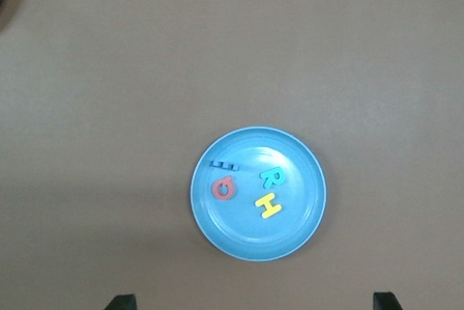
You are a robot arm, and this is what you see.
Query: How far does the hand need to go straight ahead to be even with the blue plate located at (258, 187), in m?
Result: Something like 0.436 meters.
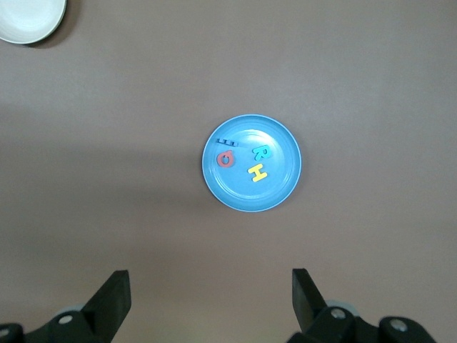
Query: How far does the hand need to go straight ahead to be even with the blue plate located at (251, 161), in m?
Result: Something like 0.411 meters.
